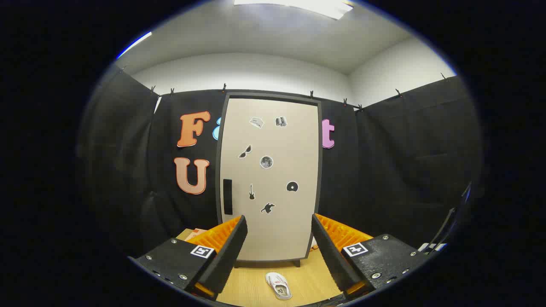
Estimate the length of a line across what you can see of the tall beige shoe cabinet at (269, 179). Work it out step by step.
Physical size ~ 36.5 cm
Edge pixels: (217, 177), (320, 182)
Size in the image = sqrt((320 - 217)**2 + (182 - 177)**2) = 103 px
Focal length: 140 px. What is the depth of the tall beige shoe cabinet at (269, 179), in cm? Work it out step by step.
Distance from the camera = focal length * physical size / size in the image = 140 * 36.5 / 103 = 49.6 cm
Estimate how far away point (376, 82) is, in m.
1.134
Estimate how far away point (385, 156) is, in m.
0.951
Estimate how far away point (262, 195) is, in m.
0.463
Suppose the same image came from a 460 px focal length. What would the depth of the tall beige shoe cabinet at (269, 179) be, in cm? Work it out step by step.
Distance from the camera = focal length * physical size / size in the image = 460 * 36.5 / 103 = 163.0 cm
